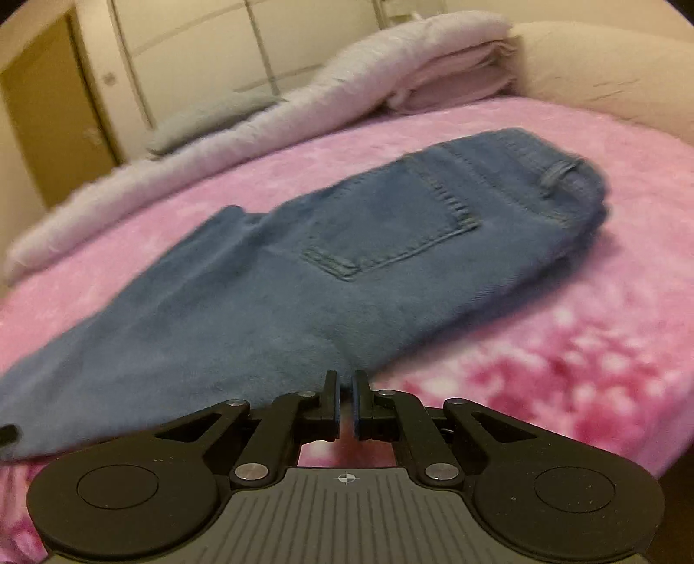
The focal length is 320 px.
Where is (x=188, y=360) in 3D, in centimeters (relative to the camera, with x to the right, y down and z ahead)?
(-10.7, 4.2, 20.3)

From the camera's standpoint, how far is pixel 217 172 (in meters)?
0.748

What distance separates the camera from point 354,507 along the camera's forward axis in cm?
4.7

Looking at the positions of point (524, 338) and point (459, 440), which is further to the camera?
point (524, 338)

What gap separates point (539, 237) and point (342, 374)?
146 millimetres

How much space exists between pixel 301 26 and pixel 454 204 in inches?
88.59

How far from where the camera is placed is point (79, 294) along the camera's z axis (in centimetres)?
43.7

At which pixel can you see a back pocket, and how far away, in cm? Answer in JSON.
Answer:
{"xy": [391, 234], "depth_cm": 23.1}

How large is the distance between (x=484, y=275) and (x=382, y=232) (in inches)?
3.53

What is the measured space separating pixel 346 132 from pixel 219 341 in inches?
26.66

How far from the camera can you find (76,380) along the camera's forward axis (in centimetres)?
21.2

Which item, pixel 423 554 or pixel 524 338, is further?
pixel 524 338

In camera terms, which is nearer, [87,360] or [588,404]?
[588,404]

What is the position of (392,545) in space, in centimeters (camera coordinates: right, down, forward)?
(0.7, 3.7, 3.8)

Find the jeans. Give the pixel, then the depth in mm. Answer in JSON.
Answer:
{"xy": [304, 278], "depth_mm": 233}

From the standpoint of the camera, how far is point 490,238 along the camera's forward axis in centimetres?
19.2

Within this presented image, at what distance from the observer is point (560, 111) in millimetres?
568

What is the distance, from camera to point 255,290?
0.243 m

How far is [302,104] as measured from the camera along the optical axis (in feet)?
2.324
